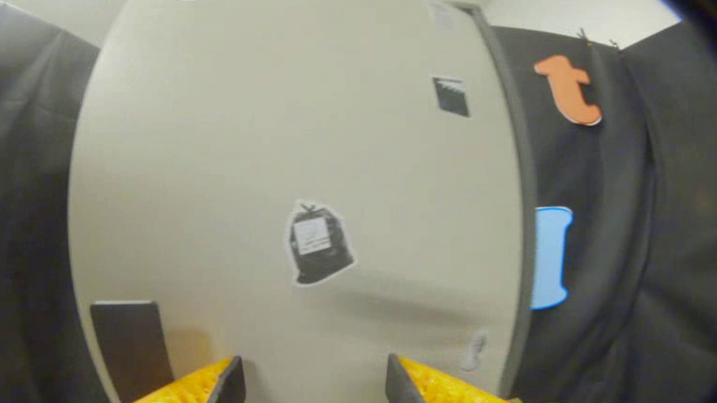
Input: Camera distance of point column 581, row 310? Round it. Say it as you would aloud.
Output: Sixty-three centimetres
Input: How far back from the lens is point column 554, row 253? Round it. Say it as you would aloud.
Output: Sixty-seven centimetres
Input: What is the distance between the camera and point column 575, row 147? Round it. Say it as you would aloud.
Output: Sixty-seven centimetres
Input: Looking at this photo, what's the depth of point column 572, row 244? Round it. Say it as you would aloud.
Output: Sixty-six centimetres
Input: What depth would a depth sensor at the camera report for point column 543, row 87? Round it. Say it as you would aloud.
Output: Seventy centimetres
